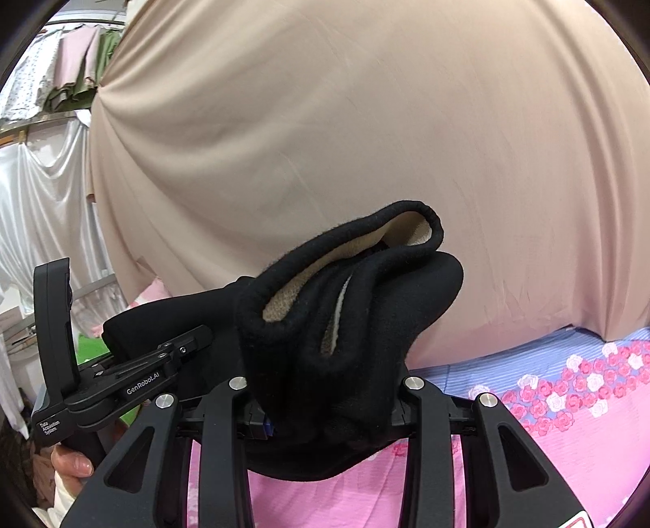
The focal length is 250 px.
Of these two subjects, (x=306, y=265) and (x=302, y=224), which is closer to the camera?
(x=306, y=265)

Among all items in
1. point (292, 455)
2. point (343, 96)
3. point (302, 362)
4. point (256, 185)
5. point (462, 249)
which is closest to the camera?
point (302, 362)

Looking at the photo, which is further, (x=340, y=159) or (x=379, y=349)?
(x=340, y=159)

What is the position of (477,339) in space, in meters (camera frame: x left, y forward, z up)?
(-0.222, 0.306, -0.098)

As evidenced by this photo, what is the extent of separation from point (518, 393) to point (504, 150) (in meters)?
0.352

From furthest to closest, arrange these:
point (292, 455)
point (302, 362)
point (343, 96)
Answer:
point (343, 96) > point (292, 455) > point (302, 362)

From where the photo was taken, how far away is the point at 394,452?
0.981ft

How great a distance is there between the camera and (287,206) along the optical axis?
1.036ft

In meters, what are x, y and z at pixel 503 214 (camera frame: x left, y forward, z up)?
(-0.195, 0.218, 0.063)

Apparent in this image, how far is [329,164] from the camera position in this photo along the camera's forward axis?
27.0cm

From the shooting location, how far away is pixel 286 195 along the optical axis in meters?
0.309

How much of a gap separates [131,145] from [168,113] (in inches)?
8.63

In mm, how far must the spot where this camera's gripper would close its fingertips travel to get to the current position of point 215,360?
105

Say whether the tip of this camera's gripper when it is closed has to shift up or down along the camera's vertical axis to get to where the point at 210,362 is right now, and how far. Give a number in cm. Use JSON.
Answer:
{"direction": "down", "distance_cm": 3.6}

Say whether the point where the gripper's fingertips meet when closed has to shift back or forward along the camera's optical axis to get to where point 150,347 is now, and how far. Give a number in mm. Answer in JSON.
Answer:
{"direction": "forward", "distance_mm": 32}

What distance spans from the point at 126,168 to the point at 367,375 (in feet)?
2.453

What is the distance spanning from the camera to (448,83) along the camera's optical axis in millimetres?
177

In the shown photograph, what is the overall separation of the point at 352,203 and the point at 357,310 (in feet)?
0.763

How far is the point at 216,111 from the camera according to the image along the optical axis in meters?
0.281

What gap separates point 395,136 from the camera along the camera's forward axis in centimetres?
22.8

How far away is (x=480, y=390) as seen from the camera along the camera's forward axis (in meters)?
0.328

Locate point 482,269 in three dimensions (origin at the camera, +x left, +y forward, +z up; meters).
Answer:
(-0.186, 0.253, 0.003)

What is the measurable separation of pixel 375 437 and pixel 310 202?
0.275m

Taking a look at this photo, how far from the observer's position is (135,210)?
54.9cm

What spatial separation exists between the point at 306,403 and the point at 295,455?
5.3 centimetres

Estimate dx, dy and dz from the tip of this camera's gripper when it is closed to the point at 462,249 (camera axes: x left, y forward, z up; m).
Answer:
(-0.156, 0.126, 0.062)

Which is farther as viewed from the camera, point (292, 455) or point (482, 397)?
point (292, 455)
